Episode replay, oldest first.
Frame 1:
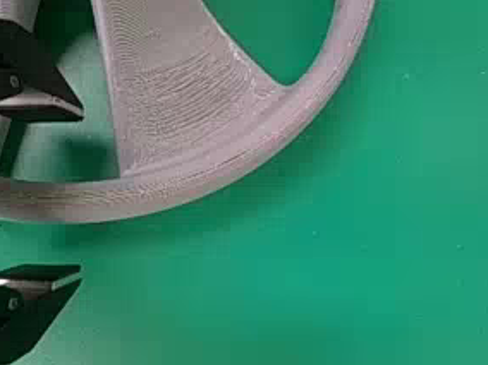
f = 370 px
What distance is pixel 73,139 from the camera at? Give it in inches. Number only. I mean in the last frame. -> 7.6
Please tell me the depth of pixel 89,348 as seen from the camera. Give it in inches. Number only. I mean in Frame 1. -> 7.3
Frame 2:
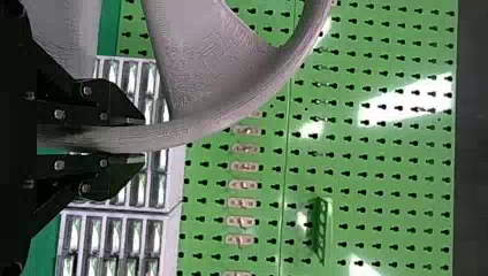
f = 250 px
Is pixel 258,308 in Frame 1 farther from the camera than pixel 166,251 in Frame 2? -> No
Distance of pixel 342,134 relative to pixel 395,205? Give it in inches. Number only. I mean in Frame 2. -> 9.9
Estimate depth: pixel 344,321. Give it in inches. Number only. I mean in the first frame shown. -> 8.4
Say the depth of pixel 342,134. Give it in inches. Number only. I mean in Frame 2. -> 27.5
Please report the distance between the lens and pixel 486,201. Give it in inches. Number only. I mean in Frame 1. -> 9.7
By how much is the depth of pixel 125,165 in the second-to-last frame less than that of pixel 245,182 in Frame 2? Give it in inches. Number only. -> 19.6
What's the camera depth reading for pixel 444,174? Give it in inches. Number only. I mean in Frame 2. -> 27.7
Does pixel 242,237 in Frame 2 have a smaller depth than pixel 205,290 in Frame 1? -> No
